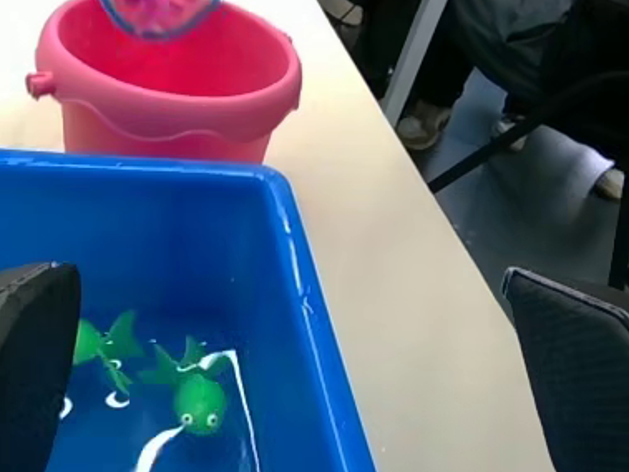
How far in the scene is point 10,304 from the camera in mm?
71

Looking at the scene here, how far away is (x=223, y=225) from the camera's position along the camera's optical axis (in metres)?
0.233

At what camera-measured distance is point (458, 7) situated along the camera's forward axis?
4.073ft

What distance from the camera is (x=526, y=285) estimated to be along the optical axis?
96mm

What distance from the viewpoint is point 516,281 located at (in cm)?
9.9

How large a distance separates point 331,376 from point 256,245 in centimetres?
7.0

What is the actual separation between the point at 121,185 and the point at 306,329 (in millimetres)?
82

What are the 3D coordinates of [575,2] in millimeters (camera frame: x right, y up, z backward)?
(426, 383, -1096)

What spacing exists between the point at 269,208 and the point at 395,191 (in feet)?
0.661

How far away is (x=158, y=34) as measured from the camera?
0.287 meters

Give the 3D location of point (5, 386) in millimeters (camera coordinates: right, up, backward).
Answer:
(-32, -16, -65)

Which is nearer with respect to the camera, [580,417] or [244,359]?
[580,417]

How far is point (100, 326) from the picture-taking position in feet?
0.782

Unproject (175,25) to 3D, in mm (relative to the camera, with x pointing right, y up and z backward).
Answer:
(-63, 94, -288)

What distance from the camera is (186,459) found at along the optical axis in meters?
0.210

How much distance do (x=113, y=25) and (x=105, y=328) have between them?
14.4 centimetres

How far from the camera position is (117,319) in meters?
0.236

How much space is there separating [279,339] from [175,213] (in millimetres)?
60

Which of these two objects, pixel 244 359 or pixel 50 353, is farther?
pixel 244 359

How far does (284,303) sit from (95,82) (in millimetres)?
116
